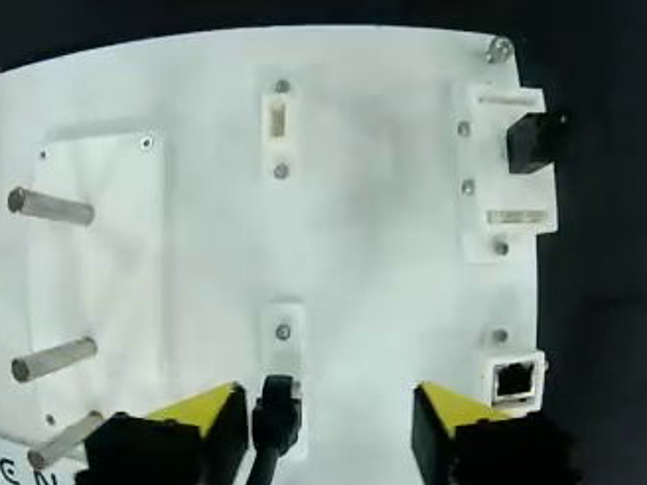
[INFO] distance from camera to the black USB connector located at (533, 142): 10.2 centimeters
[INFO] sensor-to-white socket board located at (369, 233) distance: 14.3 centimeters
[INFO] the Ethernet socket located at (517, 379) z distance from camera: 12.5 centimeters
